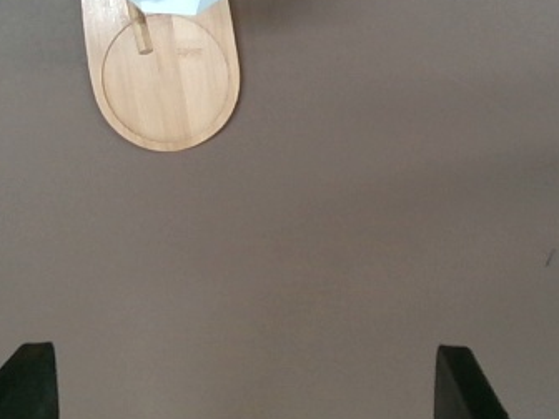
> What's the distance to the spot at pixel <366, 391> from the camera position, in inches? Digits only.
27.4
> distance the spot at pixel <543, 276> and the spot at pixel <436, 172>
Answer in inches. Digits only.
6.3
> From where this photo was taken, how far away is the spot at pixel <436, 172>, in inches? Digits only.
25.0
